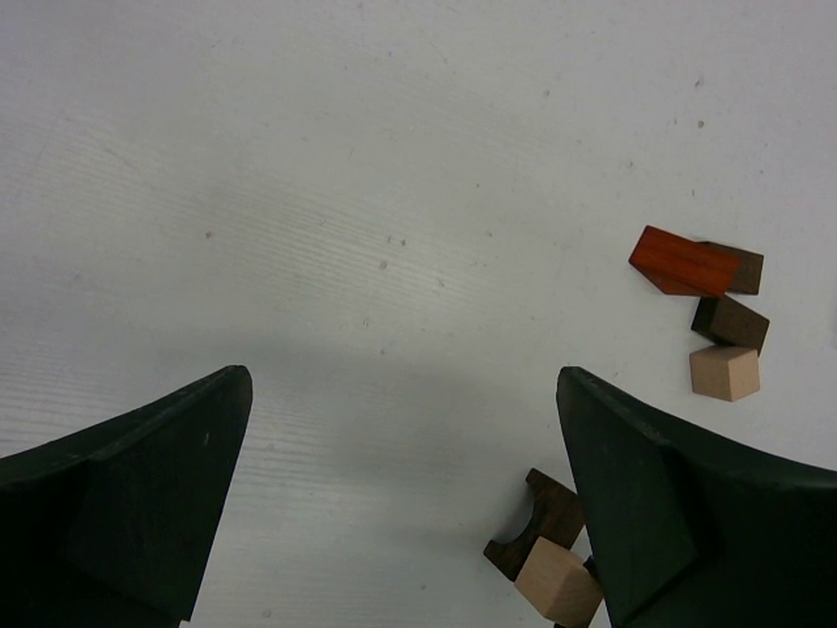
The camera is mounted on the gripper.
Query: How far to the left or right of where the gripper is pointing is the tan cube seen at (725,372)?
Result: Close to 0.209 meters to the right.
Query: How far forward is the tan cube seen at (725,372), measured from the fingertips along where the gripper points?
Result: 0.117 meters in the pointing direction.
